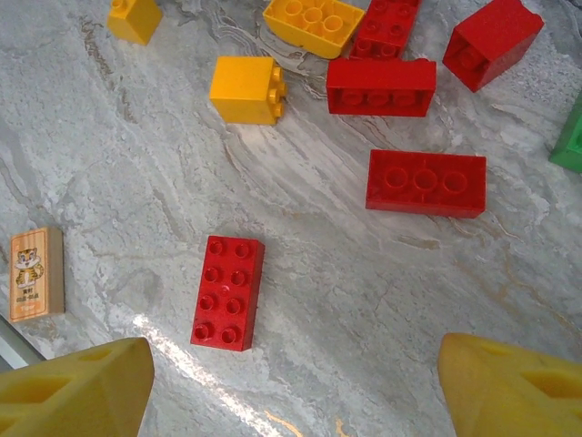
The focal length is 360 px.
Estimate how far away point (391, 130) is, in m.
0.234
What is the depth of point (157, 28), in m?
0.288
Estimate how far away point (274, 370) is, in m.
0.210
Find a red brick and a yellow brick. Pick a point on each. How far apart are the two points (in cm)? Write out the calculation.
Red brick: at (391, 23), depth: about 23.2 cm
Yellow brick: at (314, 20), depth: about 24.8 cm
Difference across the image: about 5.1 cm
Depth difference = 24.8 - 23.2 = 1.6 cm
Total distance = sqrt(difference across the image^2 + depth difference^2) = sqrt(5.1^2 + 1.6^2) = 5.3 cm
